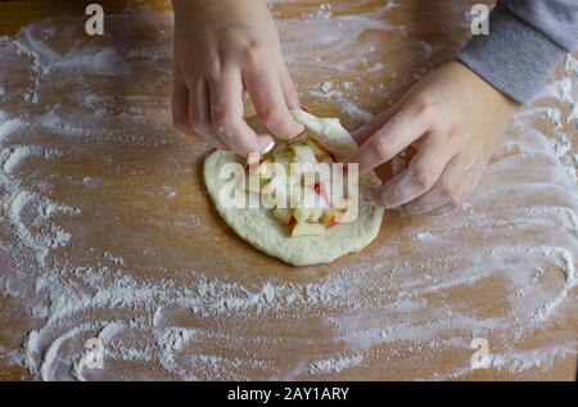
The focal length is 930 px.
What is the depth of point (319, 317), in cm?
71.2
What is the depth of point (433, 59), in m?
0.790
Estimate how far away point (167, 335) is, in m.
0.704
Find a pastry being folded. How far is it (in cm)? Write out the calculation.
Location: (302, 209)
Endpoints: (204, 175), (382, 216)
Size in the image = sqrt((382 - 204)**2 + (216 - 175)**2) = 183 px
True size ~ 14.2 cm
Distance = focal length * true size / size in the image = 930 * 14.2 / 183 = 72.2 cm
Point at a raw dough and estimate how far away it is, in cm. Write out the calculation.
Location: (275, 230)
Endpoints: (208, 190), (380, 222)
Size in the image = sqrt((380 - 208)**2 + (222 - 190)**2) = 175 px
True size ~ 13.6 cm
Distance = focal length * true size / size in the image = 930 * 13.6 / 175 = 72.3 cm
